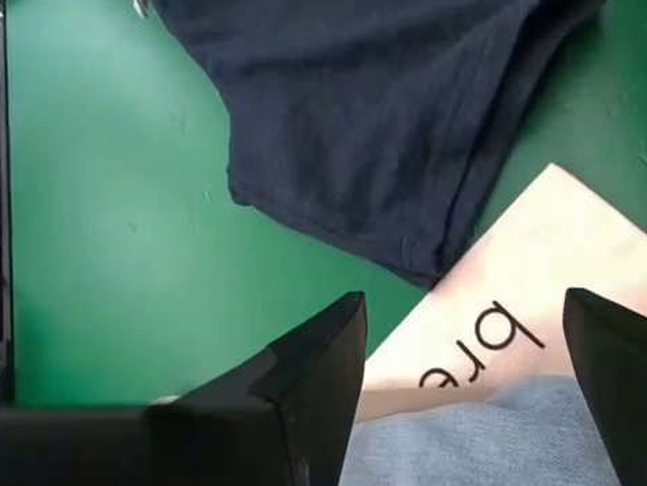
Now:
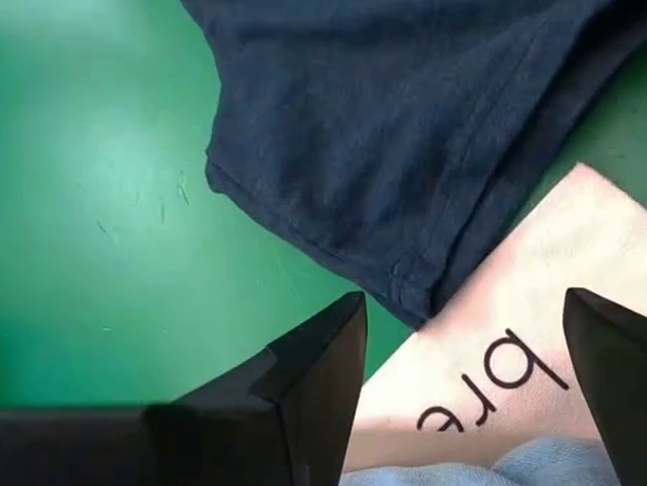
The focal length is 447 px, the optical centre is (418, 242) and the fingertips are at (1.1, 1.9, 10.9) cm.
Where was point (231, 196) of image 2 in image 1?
[255, 204]
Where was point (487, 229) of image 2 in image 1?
[473, 199]
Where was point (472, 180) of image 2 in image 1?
[455, 158]
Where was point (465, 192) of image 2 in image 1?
[451, 169]
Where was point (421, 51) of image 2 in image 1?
[399, 63]
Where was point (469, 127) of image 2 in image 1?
[447, 115]
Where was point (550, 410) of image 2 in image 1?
[530, 366]
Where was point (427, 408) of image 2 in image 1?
[427, 370]
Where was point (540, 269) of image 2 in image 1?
[522, 249]
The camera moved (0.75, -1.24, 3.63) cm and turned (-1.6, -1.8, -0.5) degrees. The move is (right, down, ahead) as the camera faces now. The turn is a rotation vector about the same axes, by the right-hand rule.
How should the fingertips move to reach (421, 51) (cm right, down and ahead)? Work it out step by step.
Same point in image 1: (399, 63)
Lens distortion: small
Without the rotation = (399, 63) rotated by (1.6, 1.8, 0.5) degrees = (415, 48)
Shift in x = 415 − 421 = -6 px, too small to triangulate
Depth by eye ≈ 20.7 cm
Right of the camera = (x − centre x) × depth ÷ focal length = (421 − 418) × 20.7 ÷ 447 = 0.1 cm
Down from the camera = (y − centre y) × depth ÷ focal length = (51 − 242) × 20.7 ÷ 447 = -8.8 cm
Offset = (right, down, depth) − fingertips = (0.1, -8.8, 20.7) − (1.1, 1.9, 10.9) = (-1.0, -10.7, 9.8) cm
Between the fingers? no
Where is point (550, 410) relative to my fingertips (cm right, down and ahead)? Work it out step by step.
Same point in image 1: (530, 366)
Lens distortion: small
Without the rotation = (530, 366) rotated by (1.6, 1.8, 0.5) degrees = (543, 355)
Shift in y = 355 − 410 = -55 px
Pixels from centre = 355 − 242 = 113 px
Depth = (focal length × move down − pixels from centre × move ahead) ÷ shift = (447 × (-1.24) − 113 × 3.63) ÷ (-55) = (-554.28 − 410.19) ÷ (-55) = -964.47 ÷ (-55) = 17.5 cm
Right of the camera = (x − centre x) × depth ÷ focal length = (550 − 418) × 17.5 ÷ 447 = 5.2 cm
Down from the camera = (y − centre y) × depth ÷ focal length = (410 − 242) × 17.5 ÷ 447 = 6.6 cm
Offset = (right, down, depth) − fingertips = (5.2, 6.6, 17.5) − (1.1, 1.9, 10.9) = (4.1, 4.7, 6.6) cm
Between the fingers? no
